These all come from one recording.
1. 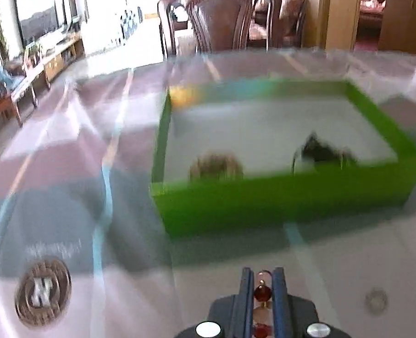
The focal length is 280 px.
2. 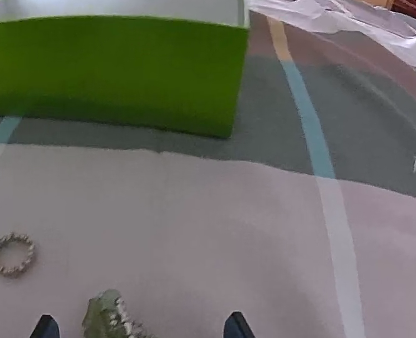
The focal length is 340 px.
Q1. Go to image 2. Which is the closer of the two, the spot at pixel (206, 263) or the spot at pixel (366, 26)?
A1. spot at pixel (206, 263)

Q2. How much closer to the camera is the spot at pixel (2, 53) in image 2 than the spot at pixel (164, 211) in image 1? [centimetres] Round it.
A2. 8

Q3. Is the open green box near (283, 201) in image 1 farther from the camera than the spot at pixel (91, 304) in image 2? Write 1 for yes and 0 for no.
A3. 1

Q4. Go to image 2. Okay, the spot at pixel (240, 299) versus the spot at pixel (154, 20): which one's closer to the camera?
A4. spot at pixel (240, 299)

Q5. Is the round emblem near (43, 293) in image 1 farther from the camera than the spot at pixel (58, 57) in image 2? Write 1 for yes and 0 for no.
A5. 1

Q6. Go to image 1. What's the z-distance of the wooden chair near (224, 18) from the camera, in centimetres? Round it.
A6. 94

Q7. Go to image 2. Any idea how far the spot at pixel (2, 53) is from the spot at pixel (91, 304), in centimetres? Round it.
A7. 16

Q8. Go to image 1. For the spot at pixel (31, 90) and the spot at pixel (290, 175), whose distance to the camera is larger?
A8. spot at pixel (31, 90)

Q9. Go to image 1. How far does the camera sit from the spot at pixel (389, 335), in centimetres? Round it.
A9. 17

